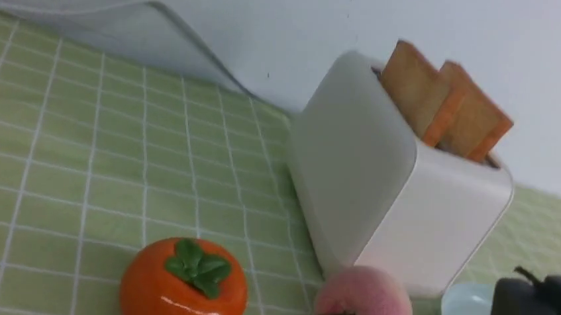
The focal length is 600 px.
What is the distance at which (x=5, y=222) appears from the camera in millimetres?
459

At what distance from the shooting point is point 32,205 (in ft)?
1.605

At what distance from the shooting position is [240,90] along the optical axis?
2.816 feet

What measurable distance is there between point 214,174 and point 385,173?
234 mm

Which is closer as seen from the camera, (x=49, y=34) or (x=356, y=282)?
(x=356, y=282)

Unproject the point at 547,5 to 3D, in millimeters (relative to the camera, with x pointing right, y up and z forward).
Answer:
(396, 226, 883)

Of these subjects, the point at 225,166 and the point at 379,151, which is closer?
the point at 379,151

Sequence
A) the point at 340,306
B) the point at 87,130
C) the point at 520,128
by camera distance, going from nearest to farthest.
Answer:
the point at 340,306 < the point at 87,130 < the point at 520,128

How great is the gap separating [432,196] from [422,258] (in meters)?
0.064

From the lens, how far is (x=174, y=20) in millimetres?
782

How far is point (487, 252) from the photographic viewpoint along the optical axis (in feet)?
2.599

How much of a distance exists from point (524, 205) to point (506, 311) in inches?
38.28

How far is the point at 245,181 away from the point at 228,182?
0.089ft

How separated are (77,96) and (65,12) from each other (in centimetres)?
13.9

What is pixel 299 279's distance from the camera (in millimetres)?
580

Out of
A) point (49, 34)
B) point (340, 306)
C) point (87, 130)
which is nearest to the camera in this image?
point (340, 306)

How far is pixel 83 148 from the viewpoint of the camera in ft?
1.932

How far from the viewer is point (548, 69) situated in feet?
3.097

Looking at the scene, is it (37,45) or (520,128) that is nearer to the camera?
(37,45)

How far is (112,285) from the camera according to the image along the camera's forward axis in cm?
45.6

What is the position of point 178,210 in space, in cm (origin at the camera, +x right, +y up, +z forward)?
(-9.9, -5.1, 58.1)

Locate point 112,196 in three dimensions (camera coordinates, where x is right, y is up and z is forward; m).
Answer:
(-0.152, -0.036, 0.550)

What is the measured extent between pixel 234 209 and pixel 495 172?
265 mm
